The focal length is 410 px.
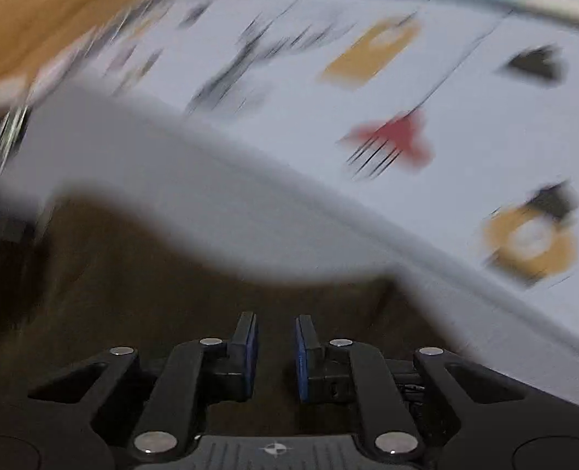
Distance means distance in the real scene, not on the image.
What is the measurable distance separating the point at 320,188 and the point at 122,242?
0.17 metres

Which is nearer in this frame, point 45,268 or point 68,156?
point 45,268

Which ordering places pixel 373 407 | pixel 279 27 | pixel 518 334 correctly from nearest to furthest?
pixel 373 407 → pixel 518 334 → pixel 279 27

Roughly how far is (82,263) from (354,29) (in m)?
0.41

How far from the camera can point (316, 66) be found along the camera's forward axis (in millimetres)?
445

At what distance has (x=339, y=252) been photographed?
0.29 metres

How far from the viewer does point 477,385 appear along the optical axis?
0.254 feet

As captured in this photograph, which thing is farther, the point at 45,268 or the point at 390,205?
the point at 45,268

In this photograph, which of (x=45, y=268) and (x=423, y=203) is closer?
(x=423, y=203)

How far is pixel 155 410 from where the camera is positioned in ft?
0.22

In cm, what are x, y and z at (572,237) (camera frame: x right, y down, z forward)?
(18.6, 0.2, 22.4)

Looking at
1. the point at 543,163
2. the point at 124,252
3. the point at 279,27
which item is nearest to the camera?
the point at 543,163

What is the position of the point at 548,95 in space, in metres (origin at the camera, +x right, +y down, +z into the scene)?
(0.230, -0.121, 0.295)

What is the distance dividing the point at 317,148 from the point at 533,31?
28.2cm

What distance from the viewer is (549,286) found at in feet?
0.70

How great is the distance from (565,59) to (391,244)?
0.27 meters

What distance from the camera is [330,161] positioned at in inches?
13.66

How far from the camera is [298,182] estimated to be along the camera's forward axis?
34.6 centimetres

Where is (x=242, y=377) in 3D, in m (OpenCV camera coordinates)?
(-0.011, 0.033, 0.091)

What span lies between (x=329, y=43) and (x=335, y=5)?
0.372 ft

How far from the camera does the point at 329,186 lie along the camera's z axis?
1.080 ft

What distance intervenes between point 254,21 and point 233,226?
424 mm

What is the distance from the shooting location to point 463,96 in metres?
0.33
